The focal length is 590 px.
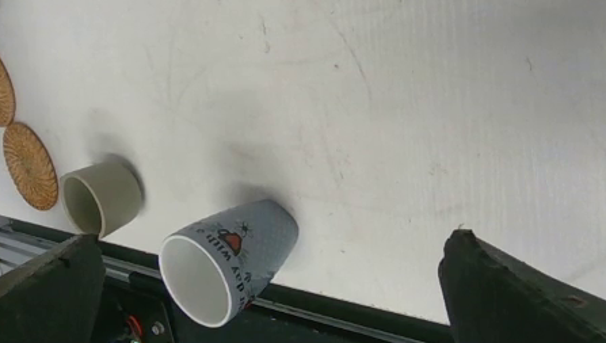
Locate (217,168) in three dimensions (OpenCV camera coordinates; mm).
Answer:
(-69, -2, 468)

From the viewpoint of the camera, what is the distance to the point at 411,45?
0.334 m

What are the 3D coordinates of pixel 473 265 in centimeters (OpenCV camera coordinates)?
(3.7, 2.0, 12.8)

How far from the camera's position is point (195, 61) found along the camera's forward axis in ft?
1.449

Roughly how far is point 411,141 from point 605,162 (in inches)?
4.11

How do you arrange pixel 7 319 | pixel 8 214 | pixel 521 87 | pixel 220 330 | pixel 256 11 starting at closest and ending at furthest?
pixel 7 319 → pixel 521 87 → pixel 256 11 → pixel 220 330 → pixel 8 214

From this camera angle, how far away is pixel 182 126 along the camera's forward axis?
1.565 feet

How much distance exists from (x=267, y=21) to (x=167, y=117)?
0.469 feet

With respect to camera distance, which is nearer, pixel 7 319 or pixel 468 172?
pixel 7 319

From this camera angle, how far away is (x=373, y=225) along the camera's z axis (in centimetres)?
39.3

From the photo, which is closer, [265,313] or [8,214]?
[265,313]

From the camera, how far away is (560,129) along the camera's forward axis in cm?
30.2

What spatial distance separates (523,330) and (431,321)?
30.7 centimetres

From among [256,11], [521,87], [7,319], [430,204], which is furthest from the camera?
[256,11]

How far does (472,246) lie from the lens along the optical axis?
13.0cm

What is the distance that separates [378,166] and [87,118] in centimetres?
31.9

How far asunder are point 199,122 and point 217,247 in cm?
12.9

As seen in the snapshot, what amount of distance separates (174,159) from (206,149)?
4.4cm

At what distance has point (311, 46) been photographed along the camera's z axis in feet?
1.227

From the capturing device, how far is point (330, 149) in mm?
393

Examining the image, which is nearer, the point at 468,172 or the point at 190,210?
the point at 468,172

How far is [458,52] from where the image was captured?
0.320 metres

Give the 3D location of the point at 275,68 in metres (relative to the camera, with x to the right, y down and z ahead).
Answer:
(-0.019, -0.070, 0.397)
